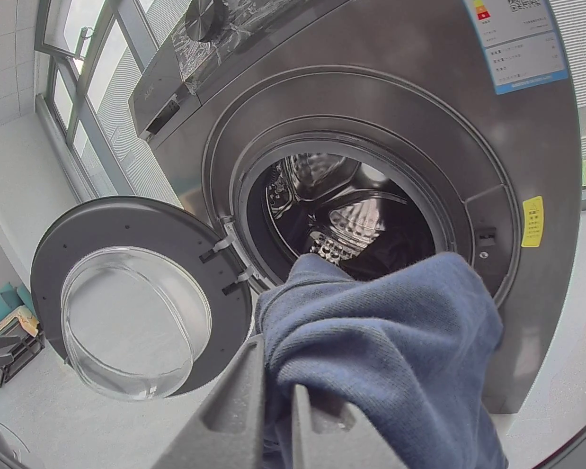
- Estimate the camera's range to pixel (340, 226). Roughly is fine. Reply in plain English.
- The scene depth at pixel (340, 226) is 26 inches.
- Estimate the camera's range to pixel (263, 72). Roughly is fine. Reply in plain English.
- The scene depth at pixel (263, 72) is 9 inches.
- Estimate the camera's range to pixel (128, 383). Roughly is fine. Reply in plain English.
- The scene depth at pixel (128, 383) is 16 inches.
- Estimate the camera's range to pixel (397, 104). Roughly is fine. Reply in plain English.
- The scene depth at pixel (397, 104) is 8 inches.
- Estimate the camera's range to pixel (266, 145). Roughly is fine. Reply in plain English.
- The scene depth at pixel (266, 145) is 12 inches.
